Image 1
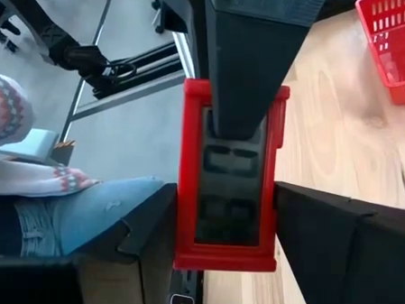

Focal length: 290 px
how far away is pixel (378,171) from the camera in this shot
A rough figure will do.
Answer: Roughly 32 centimeters.
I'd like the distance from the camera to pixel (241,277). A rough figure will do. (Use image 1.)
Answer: Roughly 34 centimeters.
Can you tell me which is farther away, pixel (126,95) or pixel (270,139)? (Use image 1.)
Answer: Pixel (126,95).
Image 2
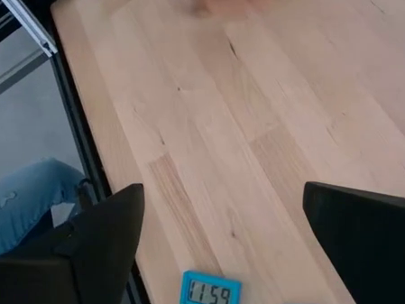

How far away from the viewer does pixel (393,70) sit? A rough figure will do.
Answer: Roughly 32 centimeters.
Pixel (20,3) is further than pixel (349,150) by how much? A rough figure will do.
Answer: Roughly 14 centimeters.
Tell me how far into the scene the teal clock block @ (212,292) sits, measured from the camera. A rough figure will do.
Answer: Roughly 31 centimeters.
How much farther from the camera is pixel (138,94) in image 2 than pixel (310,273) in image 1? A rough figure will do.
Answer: 34 centimeters.
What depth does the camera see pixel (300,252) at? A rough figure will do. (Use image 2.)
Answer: Roughly 31 centimeters.
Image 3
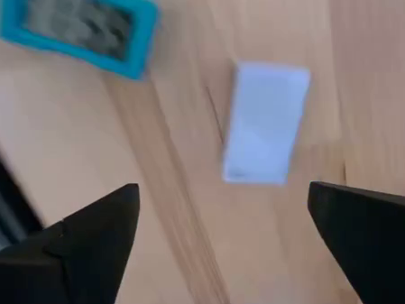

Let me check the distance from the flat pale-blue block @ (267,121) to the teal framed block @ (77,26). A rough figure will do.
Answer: Roughly 10 centimeters.
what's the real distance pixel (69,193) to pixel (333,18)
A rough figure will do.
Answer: Roughly 17 centimeters.
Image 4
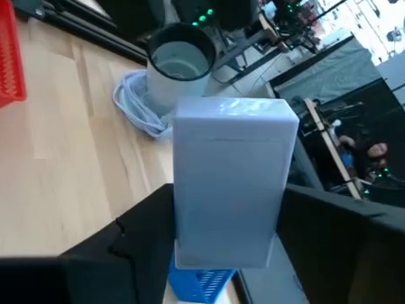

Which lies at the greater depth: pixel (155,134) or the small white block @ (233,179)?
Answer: Pixel (155,134).
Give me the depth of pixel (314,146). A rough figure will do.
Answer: Roughly 302 centimeters.
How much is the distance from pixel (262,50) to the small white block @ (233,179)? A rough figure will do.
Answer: Roughly 383 centimeters.
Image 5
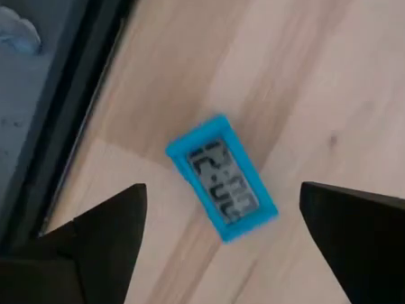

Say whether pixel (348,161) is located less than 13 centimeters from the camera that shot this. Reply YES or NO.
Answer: NO.
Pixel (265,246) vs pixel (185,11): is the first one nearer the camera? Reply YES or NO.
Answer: NO.
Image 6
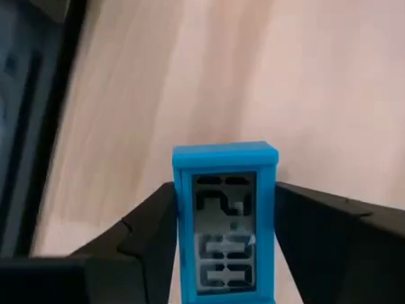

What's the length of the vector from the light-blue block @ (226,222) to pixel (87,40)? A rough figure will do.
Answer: Roughly 12 centimeters.
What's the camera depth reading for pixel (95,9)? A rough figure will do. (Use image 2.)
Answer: Roughly 48 centimeters.
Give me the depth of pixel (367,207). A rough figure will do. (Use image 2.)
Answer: Roughly 8 centimeters.
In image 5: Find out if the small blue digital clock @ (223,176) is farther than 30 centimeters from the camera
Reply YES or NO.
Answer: NO.
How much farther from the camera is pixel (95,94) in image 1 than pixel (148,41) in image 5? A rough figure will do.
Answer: 49 centimeters.
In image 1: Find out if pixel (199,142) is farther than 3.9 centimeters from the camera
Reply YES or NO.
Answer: YES.
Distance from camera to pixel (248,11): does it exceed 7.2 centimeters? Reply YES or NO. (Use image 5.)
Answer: YES.
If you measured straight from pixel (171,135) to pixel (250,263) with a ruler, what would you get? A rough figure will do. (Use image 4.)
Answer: Roughly 45 centimeters.
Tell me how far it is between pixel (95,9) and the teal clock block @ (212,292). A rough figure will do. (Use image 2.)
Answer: Roughly 46 centimeters.
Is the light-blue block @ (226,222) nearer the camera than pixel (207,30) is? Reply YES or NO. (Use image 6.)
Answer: YES.
